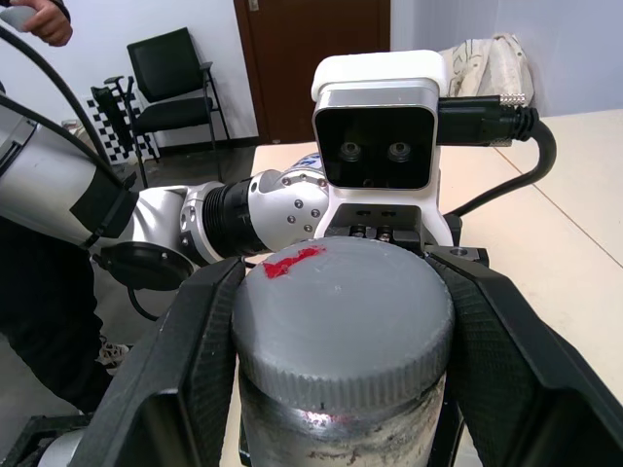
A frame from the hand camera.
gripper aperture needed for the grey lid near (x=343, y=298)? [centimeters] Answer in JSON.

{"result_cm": 4.3}

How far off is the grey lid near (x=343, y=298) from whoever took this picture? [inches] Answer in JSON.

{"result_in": 3.2}

